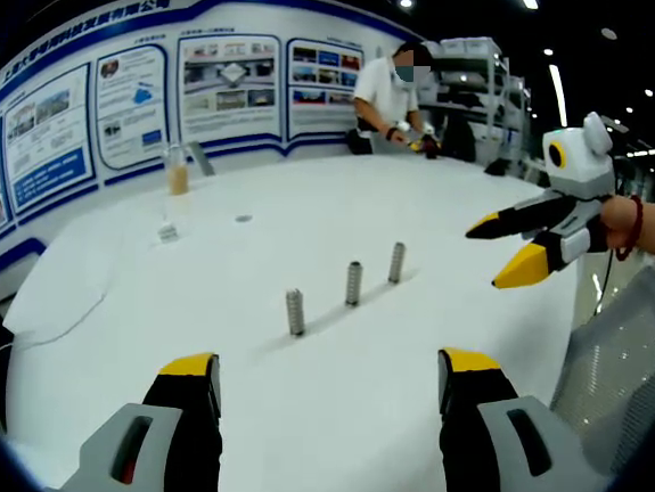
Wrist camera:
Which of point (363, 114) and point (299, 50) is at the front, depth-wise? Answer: Point (363, 114).
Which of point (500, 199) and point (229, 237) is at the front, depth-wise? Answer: Point (229, 237).
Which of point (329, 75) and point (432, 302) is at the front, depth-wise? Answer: Point (432, 302).
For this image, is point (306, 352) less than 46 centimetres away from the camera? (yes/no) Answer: Yes.
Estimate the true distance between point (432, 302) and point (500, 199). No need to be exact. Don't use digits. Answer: Seventy-one centimetres.
